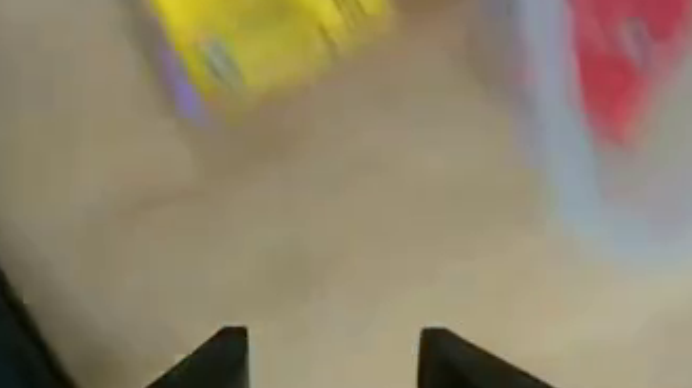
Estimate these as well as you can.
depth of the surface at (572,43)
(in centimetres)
Roughly 23.9 cm.
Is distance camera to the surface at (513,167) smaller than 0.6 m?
Yes
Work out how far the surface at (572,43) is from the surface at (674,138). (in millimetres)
The distance is about 56 mm.
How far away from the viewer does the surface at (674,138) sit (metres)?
0.261 m or so.
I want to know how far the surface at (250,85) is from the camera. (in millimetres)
Roughly 200 mm from the viewpoint.
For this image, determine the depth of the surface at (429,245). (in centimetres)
Its depth is about 24.5 cm.
